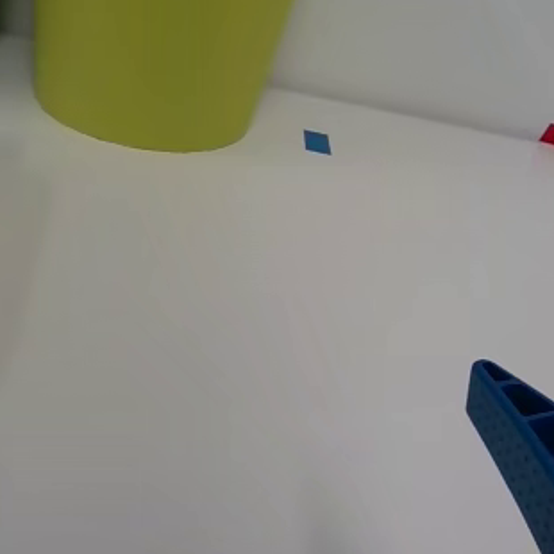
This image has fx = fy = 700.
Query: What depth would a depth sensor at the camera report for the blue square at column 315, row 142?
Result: 51.6 centimetres
